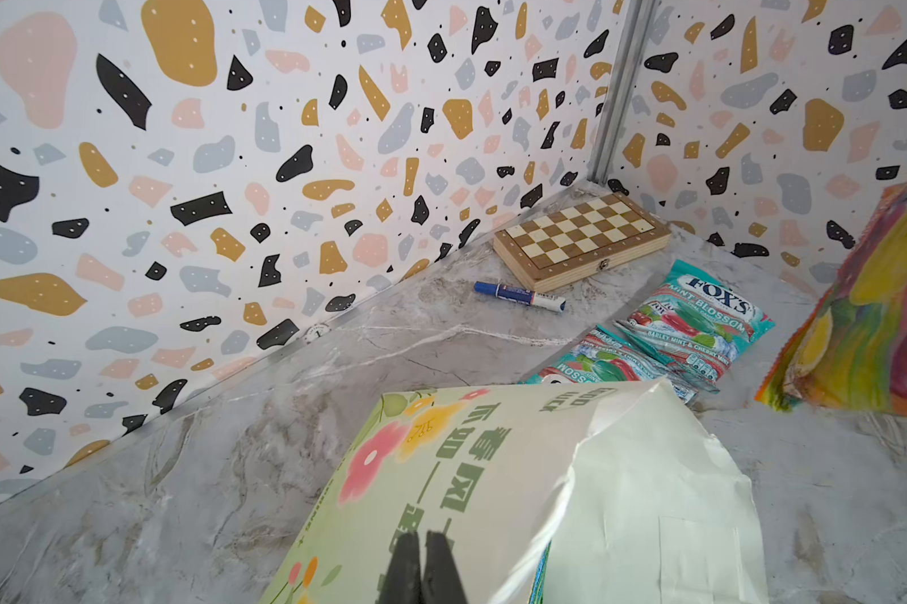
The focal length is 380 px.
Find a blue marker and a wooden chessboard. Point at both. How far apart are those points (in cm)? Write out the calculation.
Blue marker: at (512, 293), depth ≈ 54.6 cm
Wooden chessboard: at (591, 236), depth ≈ 58.5 cm
Gap in the image plane ≈ 15.7 cm
Depth gap = 58.5 − 54.6 = 3.9 cm
Total distance = √(gap in the image plane² + depth gap²) = √(15.7² + 3.9²) = 16.2 cm
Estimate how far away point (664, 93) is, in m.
0.62
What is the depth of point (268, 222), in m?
0.45
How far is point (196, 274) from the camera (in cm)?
43.0
